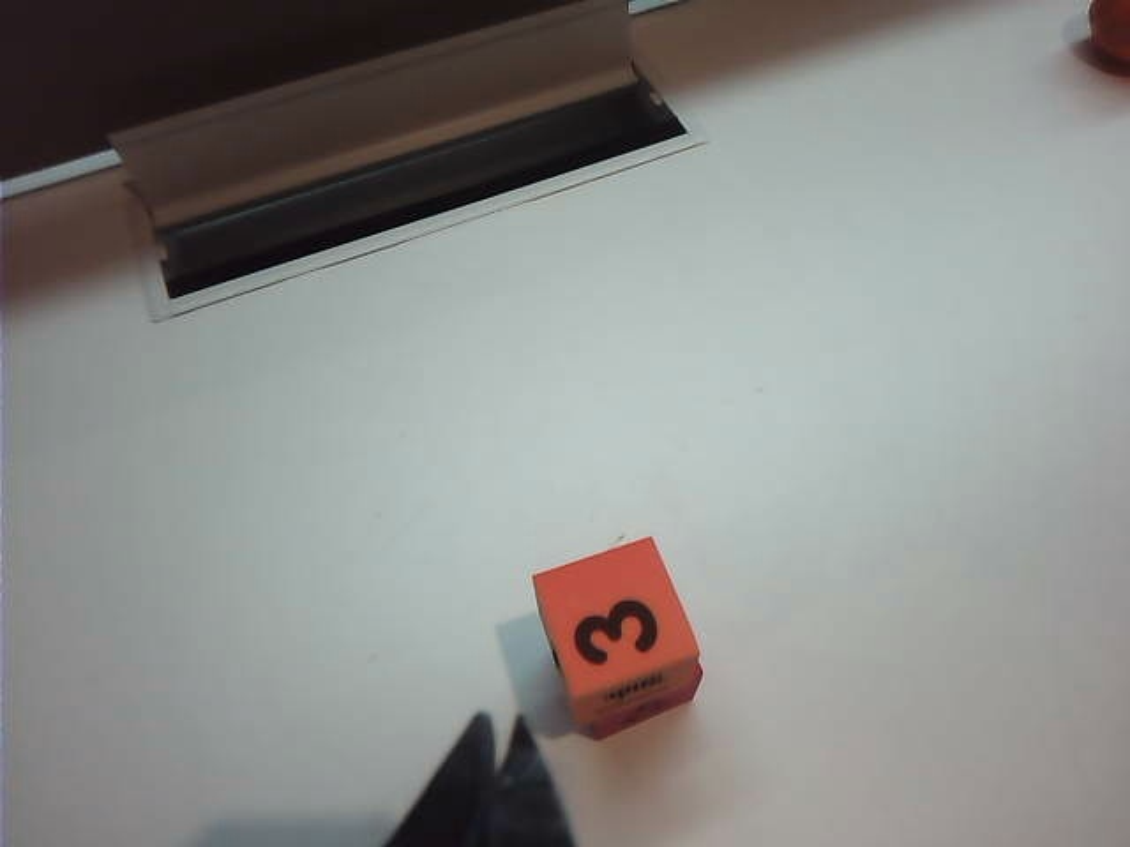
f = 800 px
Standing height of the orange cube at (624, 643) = 10.0 centimetres
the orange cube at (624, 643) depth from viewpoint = 29.9 centimetres
